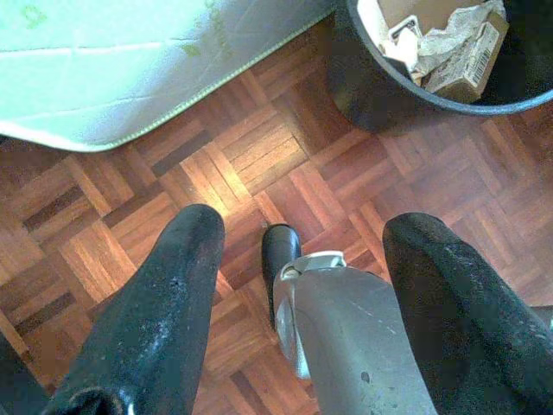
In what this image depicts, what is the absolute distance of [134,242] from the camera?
635 millimetres

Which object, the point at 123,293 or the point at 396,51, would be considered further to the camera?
the point at 396,51

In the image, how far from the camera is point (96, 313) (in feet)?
2.077

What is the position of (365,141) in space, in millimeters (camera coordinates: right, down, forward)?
(159, -123, 639)

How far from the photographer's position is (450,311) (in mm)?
68

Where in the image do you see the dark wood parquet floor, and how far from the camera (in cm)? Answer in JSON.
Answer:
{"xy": [259, 165], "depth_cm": 63.6}

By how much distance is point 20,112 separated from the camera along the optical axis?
398mm

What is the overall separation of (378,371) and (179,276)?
0.100 meters

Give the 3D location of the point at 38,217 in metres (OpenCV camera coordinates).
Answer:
(-0.442, 0.017, 0.636)

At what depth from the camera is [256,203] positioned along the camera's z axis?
0.638 meters

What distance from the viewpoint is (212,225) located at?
0.304ft

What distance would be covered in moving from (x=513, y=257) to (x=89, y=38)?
0.734m

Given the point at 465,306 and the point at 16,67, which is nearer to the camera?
the point at 465,306

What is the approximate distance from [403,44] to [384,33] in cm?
3.2

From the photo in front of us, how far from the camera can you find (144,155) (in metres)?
0.632

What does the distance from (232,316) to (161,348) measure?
61.8 centimetres

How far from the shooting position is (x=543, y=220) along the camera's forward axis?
0.633 m
